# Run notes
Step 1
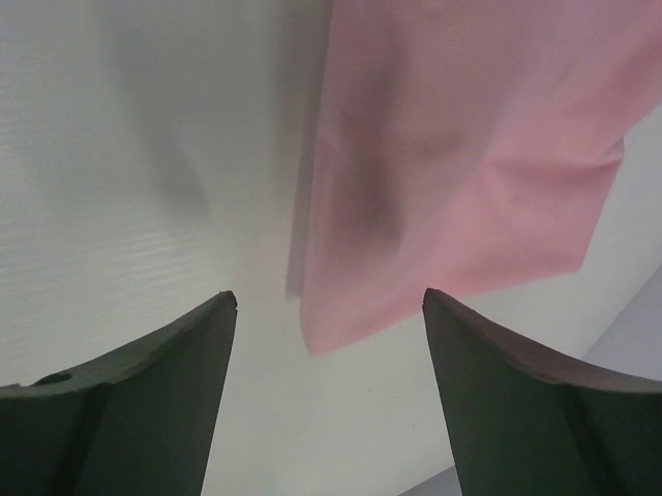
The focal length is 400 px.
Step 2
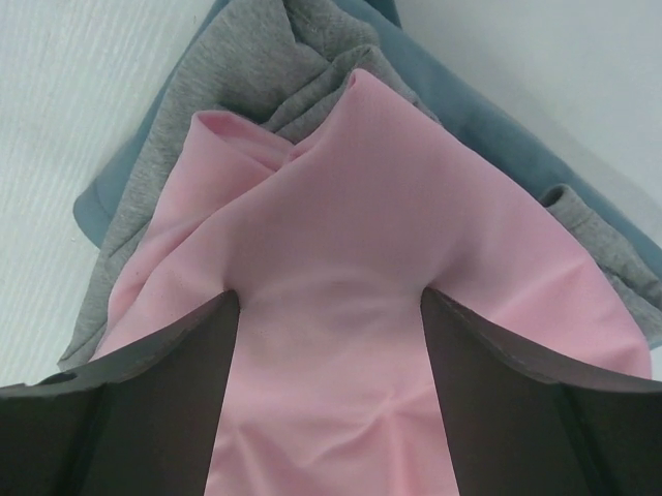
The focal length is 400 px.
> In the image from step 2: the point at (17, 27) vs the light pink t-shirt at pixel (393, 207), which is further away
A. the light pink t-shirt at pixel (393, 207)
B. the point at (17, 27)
B.
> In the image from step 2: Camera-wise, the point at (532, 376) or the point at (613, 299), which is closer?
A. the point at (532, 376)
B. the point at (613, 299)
A.
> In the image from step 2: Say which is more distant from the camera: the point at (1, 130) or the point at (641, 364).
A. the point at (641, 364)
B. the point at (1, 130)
B.
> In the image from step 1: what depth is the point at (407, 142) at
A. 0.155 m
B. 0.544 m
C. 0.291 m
A.
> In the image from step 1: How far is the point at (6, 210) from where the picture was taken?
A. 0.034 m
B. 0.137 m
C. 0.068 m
B.
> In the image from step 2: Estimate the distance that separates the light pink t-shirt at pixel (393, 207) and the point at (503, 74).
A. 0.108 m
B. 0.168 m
A.
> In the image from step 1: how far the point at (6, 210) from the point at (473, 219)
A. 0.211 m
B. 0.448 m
A.
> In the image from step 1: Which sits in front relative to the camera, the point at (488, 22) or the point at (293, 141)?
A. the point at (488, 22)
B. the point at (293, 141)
A.
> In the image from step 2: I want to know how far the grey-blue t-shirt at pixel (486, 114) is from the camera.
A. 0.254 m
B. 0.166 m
B.
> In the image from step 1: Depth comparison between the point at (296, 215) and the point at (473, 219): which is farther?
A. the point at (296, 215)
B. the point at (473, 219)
B.
